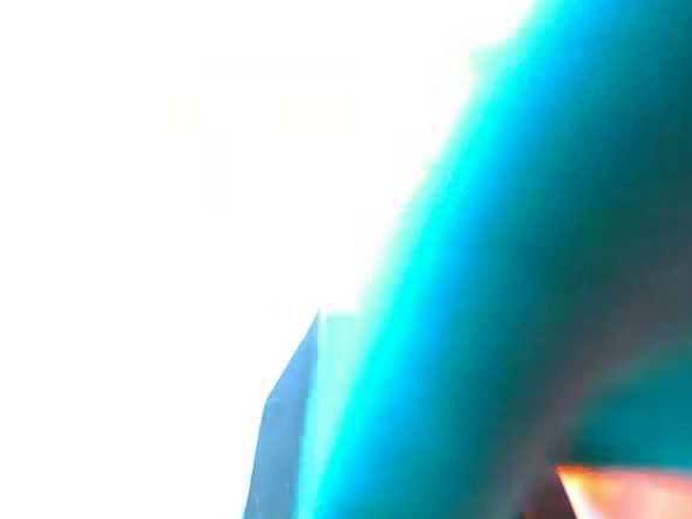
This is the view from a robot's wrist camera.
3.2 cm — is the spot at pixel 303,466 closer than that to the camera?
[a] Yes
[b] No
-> [b]
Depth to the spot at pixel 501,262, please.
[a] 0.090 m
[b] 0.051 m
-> [b]
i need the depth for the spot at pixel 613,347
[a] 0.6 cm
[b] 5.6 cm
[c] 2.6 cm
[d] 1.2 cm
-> [b]
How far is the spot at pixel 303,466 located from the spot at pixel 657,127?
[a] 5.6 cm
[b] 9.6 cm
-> [a]
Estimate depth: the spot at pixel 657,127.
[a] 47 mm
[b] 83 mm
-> [a]
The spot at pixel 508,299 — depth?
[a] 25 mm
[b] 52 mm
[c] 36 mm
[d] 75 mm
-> [b]
